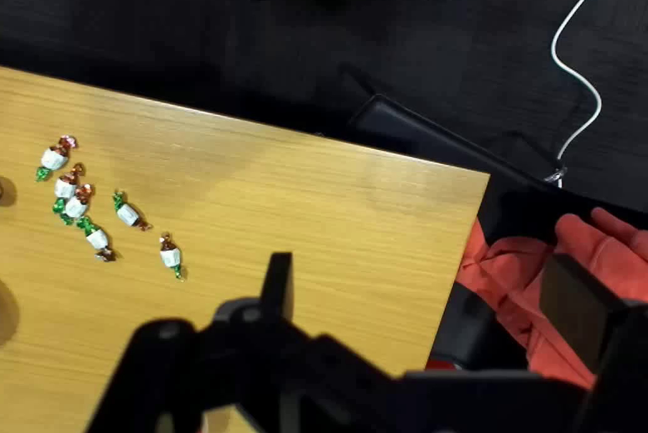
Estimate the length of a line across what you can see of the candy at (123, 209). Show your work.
True span ≈ 5.2 cm
Opposite edges: (113, 197), (143, 231)
Span in the image = √((143 − 113)² + (231 − 197)²) = 45 px
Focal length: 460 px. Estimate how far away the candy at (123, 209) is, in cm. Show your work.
Distance = focal length × true span ÷ span in the image = 460 × 5.2 ÷ 45 = 53.2 cm
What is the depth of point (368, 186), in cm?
54.7
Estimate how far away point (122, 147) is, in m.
0.525
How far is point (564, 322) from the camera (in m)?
0.146
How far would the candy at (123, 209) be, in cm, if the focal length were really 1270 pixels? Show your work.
Distance = focal length × true span ÷ span in the image = 1270 × 5.2 ÷ 45 = 146.8 cm
